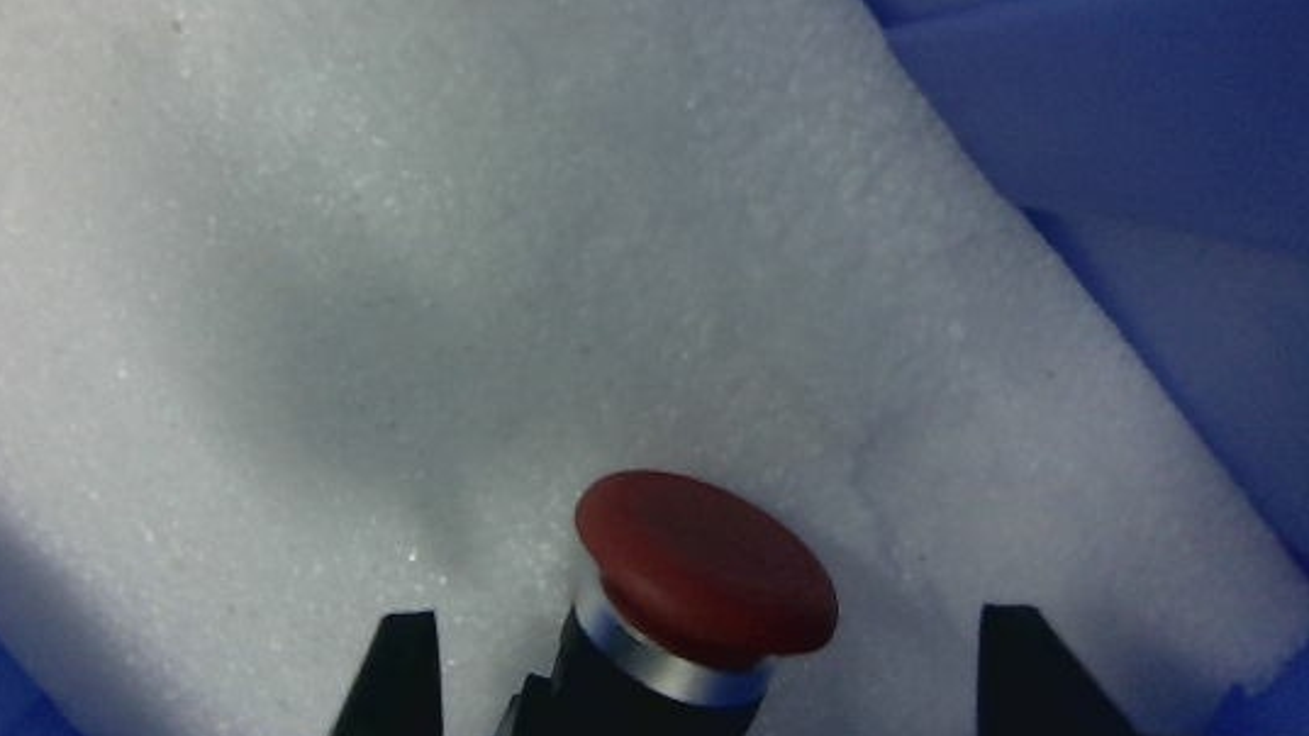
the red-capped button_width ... 37mm
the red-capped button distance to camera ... 148mm
